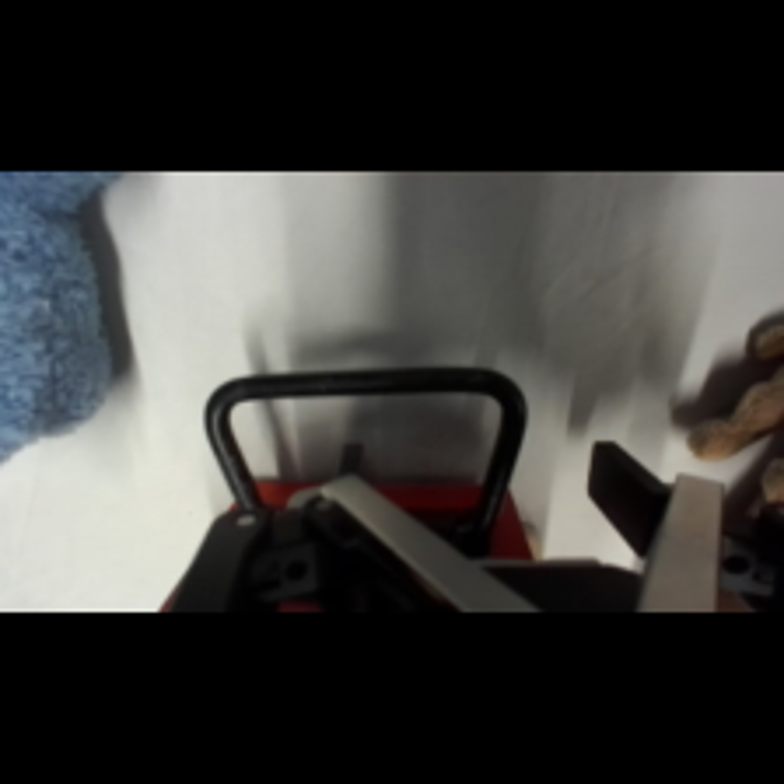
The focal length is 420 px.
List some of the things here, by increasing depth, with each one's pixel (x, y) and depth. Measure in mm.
- blue fluffy towel: [54, 355], 134 mm
- brown wooden toy: [761, 411], 152 mm

